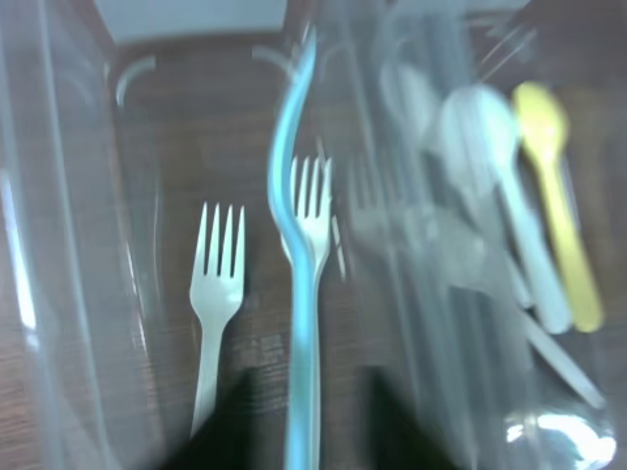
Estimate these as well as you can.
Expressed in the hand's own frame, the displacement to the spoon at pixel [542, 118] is 142 millimeters right, 23 millimeters up and 198 millimeters forward.
